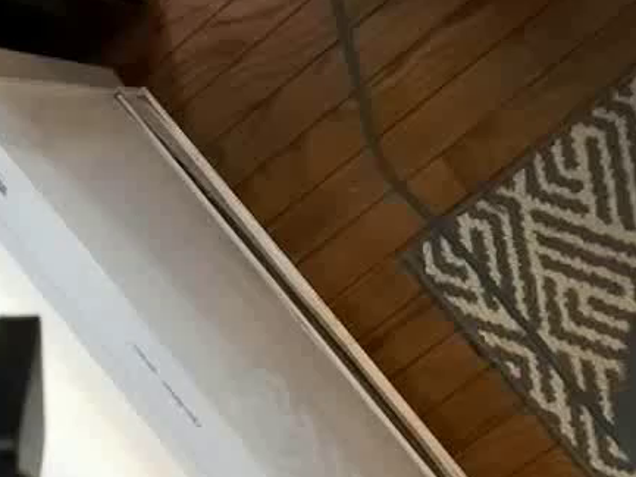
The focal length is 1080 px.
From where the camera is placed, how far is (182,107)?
127.4cm

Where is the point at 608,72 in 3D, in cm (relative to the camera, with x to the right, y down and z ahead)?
(30.8, -18.1, 123.6)

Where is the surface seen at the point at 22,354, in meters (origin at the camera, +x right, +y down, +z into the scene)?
(-0.039, 0.015, 0.137)

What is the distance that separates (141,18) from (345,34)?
242mm

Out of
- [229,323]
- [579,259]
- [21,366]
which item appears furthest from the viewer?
[579,259]

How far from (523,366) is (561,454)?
0.109 m

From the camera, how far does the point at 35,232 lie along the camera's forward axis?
0.526 meters

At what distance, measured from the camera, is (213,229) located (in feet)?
3.281

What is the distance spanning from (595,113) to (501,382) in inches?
12.48

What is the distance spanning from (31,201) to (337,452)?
0.334 metres

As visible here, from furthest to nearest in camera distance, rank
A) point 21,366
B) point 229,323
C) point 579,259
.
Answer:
point 579,259, point 229,323, point 21,366

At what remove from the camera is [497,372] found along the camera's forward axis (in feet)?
4.207

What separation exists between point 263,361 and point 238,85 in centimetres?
54.8

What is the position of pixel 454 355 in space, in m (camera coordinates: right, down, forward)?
(0.151, 0.134, 1.283)

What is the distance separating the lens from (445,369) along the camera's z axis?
4.218 ft

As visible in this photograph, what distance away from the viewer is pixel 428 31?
1.242m

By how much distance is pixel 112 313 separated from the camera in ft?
1.761

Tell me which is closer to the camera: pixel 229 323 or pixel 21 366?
pixel 21 366

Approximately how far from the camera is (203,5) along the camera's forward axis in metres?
1.259

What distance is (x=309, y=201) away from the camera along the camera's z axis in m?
1.274

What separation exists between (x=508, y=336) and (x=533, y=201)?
156 millimetres

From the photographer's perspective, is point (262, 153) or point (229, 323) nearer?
point (229, 323)
